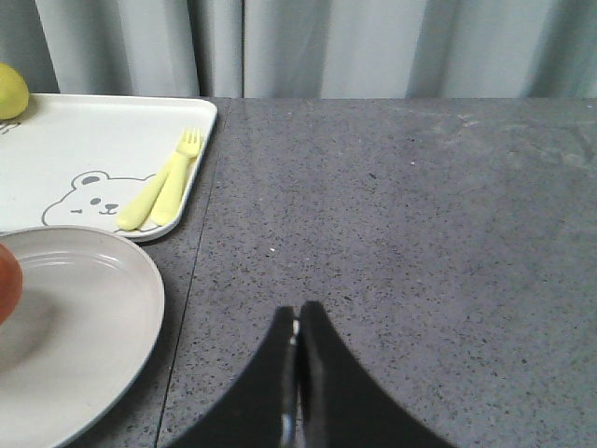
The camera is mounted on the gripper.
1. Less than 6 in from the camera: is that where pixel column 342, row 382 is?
Yep
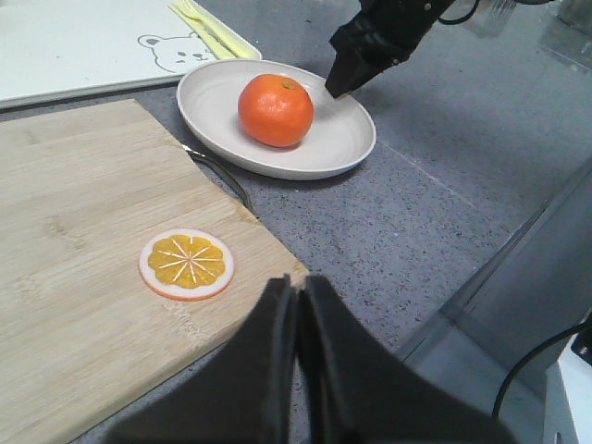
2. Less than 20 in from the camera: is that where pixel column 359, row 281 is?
Yep
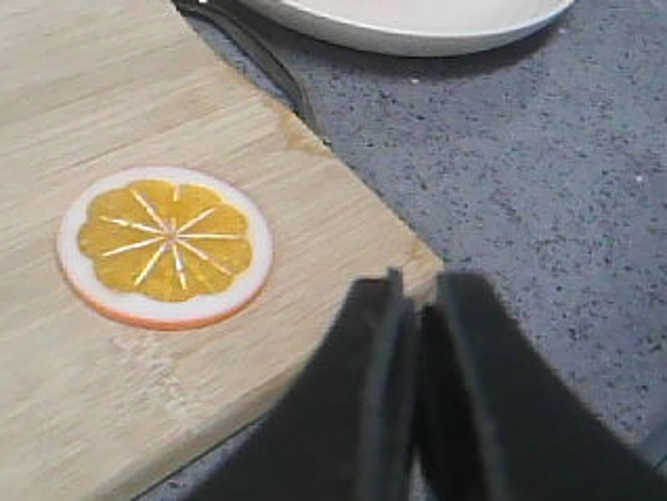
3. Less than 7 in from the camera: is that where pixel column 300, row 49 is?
Nope
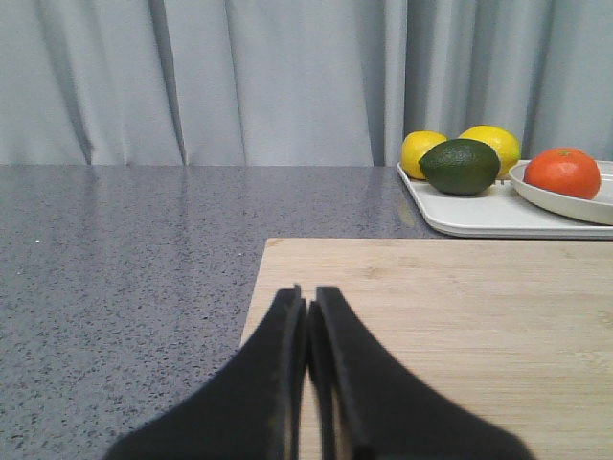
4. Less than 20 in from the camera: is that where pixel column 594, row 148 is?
Nope
